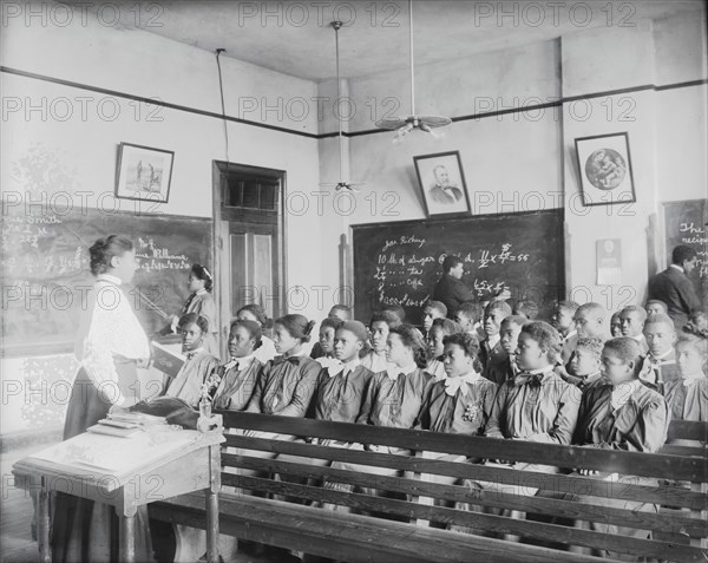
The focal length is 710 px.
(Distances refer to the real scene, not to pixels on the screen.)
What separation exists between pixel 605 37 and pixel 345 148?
9.20 ft

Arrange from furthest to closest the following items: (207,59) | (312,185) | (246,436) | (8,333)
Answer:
1. (312,185)
2. (207,59)
3. (8,333)
4. (246,436)

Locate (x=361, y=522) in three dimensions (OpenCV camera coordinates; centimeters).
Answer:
(3, 92, 271)

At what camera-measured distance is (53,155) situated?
523 cm

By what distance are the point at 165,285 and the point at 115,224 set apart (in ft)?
2.22

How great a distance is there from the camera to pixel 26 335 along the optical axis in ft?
16.5

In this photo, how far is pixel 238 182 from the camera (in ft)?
22.7

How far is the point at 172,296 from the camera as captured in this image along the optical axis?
19.8ft

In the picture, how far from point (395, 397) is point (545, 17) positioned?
3.87 meters

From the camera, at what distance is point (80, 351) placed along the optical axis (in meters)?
3.02

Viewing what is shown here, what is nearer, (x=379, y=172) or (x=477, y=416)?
(x=477, y=416)

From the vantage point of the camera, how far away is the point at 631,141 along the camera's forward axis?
5867mm

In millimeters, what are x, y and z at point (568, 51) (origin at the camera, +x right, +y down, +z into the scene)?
(1868, -2006, 6184)

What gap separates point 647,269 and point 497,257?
53.4 inches

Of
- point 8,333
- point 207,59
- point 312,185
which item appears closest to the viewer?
point 8,333

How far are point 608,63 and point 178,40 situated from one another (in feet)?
12.1

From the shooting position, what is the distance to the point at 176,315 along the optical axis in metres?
6.05

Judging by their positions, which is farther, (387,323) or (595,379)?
(387,323)

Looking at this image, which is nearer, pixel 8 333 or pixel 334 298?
pixel 8 333

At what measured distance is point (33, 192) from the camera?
5.07 meters

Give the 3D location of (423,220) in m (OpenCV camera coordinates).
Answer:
(0.69, -0.61, 7.11)

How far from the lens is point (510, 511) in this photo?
2719mm

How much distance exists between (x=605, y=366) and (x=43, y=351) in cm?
393
